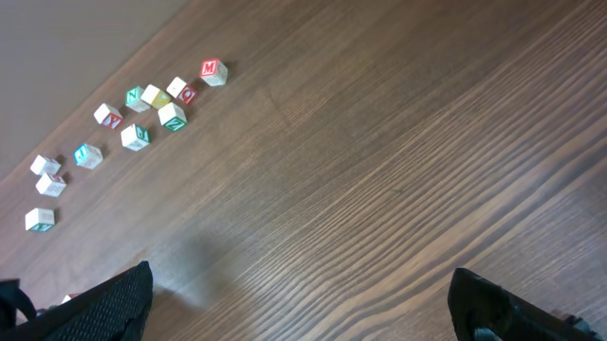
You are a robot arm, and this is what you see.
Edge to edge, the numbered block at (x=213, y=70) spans 4.1 centimetres.
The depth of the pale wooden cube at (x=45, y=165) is 56.3 centimetres.
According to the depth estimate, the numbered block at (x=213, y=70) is 48.4 centimetres from the camera.
